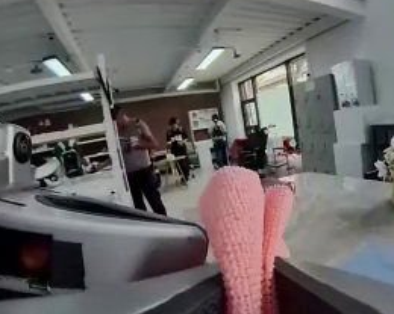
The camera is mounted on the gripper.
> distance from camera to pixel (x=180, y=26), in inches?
The camera is 131.7 inches from pixel (x=180, y=26).
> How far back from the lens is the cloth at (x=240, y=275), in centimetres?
Roughly 7.9 centimetres from the viewpoint.
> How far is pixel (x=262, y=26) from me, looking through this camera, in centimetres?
I'd estimate 345.9 centimetres.
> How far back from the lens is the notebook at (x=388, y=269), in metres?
Maybe 0.275 metres.
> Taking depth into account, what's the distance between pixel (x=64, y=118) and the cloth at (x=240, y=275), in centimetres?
Around 619.7 centimetres, point to point.
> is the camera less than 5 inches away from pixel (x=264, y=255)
yes
